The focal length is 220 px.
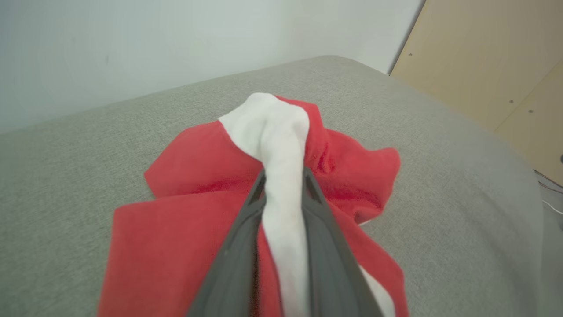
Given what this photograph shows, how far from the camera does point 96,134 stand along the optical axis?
213 millimetres

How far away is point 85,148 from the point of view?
195 mm

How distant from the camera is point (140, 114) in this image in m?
0.248

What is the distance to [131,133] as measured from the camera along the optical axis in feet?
0.721

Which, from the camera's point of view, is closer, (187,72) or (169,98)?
(169,98)

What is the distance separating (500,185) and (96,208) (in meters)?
0.449

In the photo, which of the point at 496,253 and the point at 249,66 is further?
the point at 249,66

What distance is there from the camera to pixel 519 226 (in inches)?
9.30

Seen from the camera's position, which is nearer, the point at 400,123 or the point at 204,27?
the point at 400,123

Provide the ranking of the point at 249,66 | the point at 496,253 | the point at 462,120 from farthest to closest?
the point at 249,66 → the point at 462,120 → the point at 496,253

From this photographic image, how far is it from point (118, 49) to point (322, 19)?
523 mm

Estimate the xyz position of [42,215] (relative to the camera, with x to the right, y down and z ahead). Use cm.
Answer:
(-16.8, 4.4, 14.2)

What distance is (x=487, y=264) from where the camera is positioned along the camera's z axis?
19.1cm

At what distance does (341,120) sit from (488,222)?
202 millimetres

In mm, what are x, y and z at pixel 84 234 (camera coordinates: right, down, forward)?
(-130, 54, 138)

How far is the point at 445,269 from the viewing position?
0.575 feet

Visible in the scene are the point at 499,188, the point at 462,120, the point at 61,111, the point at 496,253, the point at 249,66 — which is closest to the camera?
the point at 496,253

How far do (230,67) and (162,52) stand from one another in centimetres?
15.3

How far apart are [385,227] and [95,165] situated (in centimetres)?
25.8

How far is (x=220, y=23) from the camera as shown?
431 mm

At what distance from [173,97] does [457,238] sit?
36.0cm

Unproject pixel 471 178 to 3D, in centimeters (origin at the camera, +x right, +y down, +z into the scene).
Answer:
(24.5, 3.2, 27.1)

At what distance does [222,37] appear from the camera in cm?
45.1
